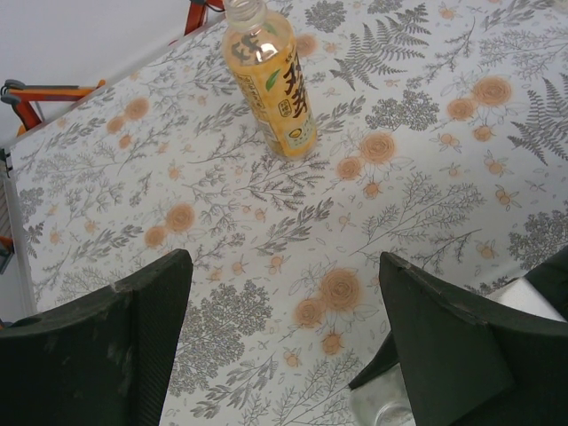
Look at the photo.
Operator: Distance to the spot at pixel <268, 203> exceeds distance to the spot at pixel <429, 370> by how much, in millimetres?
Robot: 323 mm
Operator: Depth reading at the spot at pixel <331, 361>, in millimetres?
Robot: 355 mm
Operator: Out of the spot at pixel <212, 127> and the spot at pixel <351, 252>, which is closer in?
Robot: the spot at pixel <351, 252>
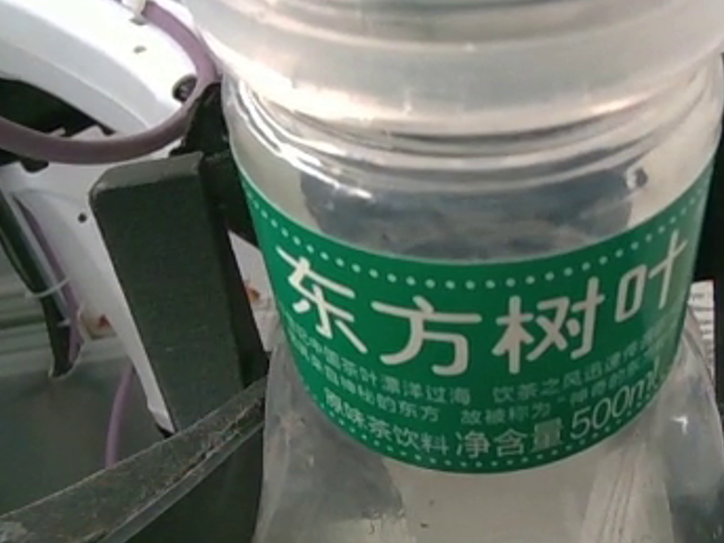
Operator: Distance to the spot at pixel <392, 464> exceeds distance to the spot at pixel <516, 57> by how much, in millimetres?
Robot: 28 mm
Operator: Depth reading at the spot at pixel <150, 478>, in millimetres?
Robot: 96 mm
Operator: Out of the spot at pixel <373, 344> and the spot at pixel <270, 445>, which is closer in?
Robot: the spot at pixel <373, 344>
